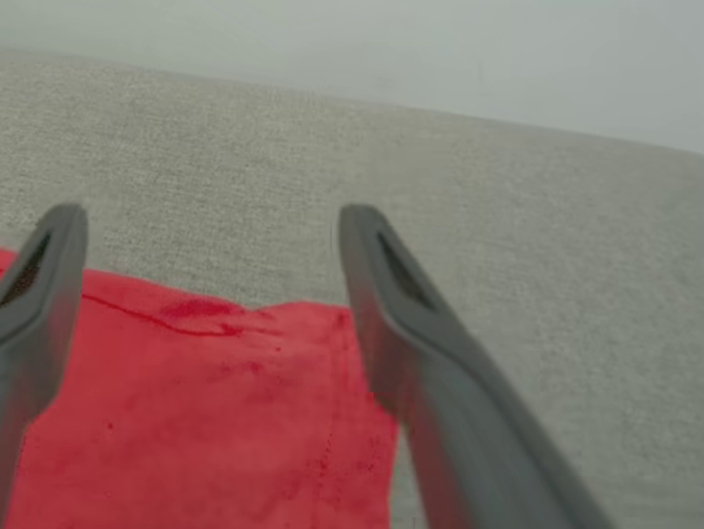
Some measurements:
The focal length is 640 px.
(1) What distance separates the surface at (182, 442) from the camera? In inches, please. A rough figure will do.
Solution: 7 in.
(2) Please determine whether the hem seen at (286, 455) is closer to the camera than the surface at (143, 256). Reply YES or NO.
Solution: YES.
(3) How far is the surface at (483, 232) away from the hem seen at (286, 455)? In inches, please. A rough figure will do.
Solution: 5 in.
